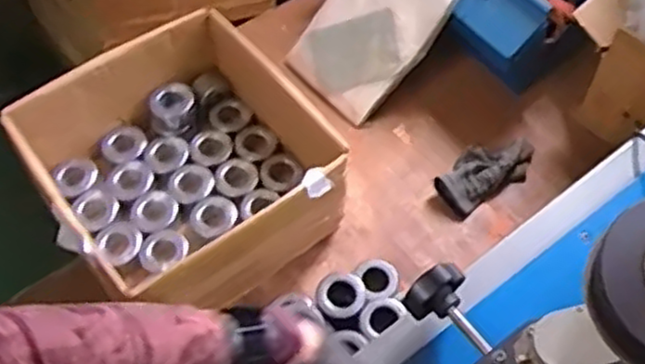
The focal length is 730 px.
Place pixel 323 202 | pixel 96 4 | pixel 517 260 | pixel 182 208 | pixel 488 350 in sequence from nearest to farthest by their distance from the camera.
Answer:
1. pixel 488 350
2. pixel 517 260
3. pixel 323 202
4. pixel 182 208
5. pixel 96 4

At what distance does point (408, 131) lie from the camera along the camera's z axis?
3.741 feet

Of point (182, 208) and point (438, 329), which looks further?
point (182, 208)

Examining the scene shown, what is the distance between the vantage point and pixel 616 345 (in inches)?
20.46

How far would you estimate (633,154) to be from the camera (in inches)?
31.48

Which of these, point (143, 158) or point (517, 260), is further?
point (143, 158)

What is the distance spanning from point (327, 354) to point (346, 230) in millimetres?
484

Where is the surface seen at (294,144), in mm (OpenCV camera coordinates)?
(-39, -53, 1029)

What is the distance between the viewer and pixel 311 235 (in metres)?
0.955

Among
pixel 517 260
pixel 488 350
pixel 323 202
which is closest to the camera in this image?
pixel 488 350

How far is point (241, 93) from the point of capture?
1057mm

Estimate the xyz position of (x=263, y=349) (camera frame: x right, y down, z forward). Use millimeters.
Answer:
(-42, 119, 519)

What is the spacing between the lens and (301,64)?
1141mm

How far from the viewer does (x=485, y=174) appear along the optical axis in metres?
1.029

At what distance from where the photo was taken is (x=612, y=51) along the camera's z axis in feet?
3.166

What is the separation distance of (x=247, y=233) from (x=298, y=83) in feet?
1.224

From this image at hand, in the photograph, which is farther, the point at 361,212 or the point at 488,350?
the point at 361,212

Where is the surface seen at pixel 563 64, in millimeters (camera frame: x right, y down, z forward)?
(389, -189, 1162)

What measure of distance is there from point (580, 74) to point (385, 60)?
0.315m

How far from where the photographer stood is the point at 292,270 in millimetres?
985

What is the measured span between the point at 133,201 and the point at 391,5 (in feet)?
1.535

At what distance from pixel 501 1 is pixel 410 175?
27.7cm

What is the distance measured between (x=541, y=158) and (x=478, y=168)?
0.125 metres
